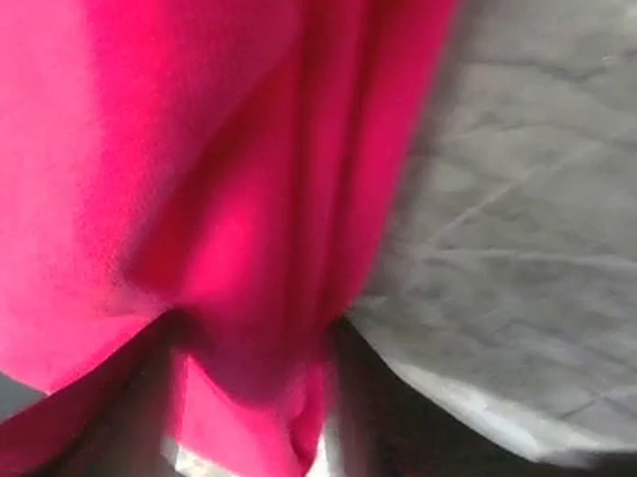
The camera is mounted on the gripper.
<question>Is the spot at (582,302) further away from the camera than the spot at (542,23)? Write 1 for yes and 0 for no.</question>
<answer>1</answer>
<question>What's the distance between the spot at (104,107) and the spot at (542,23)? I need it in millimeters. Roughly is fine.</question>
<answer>55</answer>
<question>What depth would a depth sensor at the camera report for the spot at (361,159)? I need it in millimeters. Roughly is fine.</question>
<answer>105</answer>
